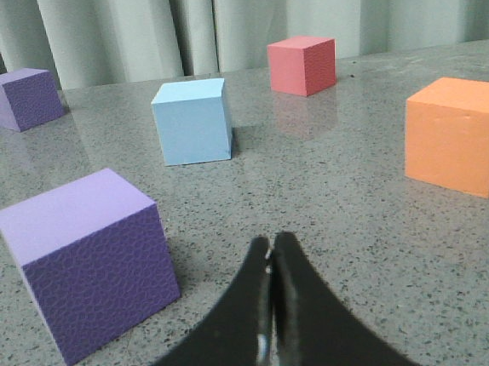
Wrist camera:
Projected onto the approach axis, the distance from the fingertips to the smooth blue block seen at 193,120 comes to 0.252 m.
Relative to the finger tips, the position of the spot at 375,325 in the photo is lower.
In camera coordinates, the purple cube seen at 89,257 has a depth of 0.189 m.
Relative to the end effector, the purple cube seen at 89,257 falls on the left.
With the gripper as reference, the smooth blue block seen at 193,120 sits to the left.
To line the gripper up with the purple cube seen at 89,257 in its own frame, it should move 0.084 m to the left and 0.039 m down.
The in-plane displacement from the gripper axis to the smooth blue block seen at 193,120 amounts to 0.071 m to the left and 0.031 m down.
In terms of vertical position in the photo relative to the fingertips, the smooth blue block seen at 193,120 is further up.
